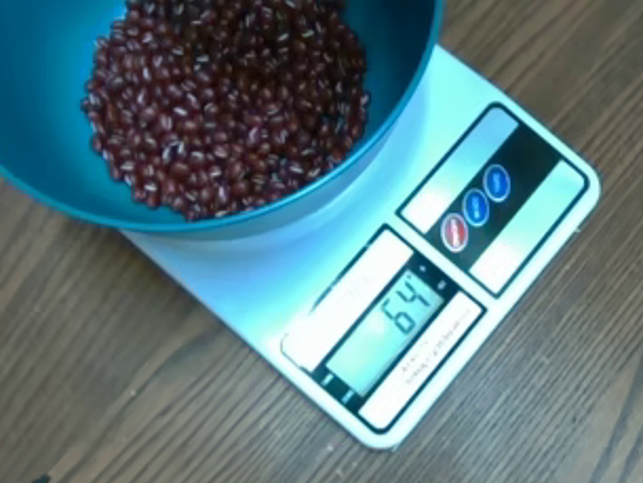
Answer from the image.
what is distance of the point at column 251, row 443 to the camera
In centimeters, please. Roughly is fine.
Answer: 29
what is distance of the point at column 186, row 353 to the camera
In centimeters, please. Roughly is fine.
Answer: 30
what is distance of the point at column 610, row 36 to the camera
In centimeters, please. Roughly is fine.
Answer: 32
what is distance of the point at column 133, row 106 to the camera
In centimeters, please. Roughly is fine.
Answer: 28
